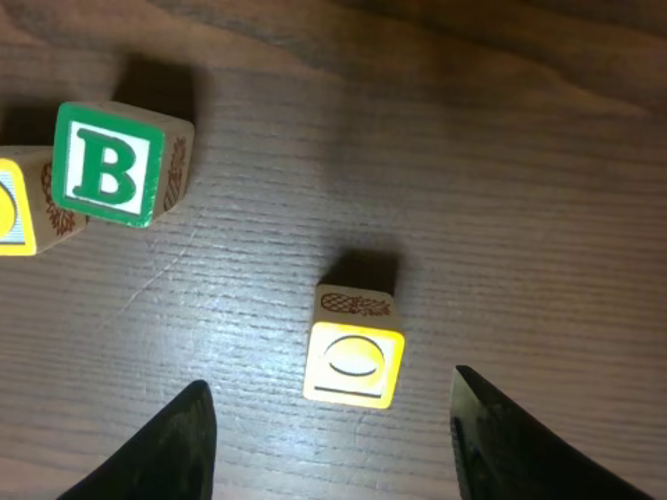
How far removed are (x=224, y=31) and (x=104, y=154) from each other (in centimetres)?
5.5

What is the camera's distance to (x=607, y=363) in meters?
0.181

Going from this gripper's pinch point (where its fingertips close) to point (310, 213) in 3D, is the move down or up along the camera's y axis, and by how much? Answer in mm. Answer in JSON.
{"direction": "up", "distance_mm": 48}

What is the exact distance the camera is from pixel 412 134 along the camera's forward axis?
15.2cm

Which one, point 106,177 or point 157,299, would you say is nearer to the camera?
point 106,177

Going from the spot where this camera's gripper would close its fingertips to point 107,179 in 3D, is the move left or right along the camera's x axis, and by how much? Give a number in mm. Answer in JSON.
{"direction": "left", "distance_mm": 61}

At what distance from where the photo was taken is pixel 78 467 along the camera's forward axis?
0.647 ft

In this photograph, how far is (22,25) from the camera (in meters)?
0.140

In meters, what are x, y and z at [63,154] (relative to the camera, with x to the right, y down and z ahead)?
(-0.076, -0.027, 0.123)

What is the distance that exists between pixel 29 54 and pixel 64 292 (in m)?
0.085

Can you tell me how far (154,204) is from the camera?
130 millimetres

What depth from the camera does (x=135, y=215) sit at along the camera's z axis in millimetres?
129

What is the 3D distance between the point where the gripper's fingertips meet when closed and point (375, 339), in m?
0.050

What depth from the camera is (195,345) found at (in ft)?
0.582

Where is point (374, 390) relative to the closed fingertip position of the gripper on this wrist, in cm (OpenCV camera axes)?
(1.7, 1.2, 5.4)

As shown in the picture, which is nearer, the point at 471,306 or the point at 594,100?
the point at 594,100

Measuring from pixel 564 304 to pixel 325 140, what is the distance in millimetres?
109

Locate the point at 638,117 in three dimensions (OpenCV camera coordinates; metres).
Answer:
(0.101, -0.044, 0.151)

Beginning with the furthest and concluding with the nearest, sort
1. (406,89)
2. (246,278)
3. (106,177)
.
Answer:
(246,278)
(406,89)
(106,177)

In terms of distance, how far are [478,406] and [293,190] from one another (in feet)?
0.329

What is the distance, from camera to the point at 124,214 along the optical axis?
12.9cm

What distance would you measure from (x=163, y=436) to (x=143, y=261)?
108mm

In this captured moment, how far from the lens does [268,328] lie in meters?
0.175

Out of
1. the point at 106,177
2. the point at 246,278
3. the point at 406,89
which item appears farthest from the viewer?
the point at 246,278

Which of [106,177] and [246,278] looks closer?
[106,177]

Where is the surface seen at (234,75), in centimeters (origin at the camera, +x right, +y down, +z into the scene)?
(-3.3, -5.7, 14.6)

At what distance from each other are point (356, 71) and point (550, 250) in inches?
3.71
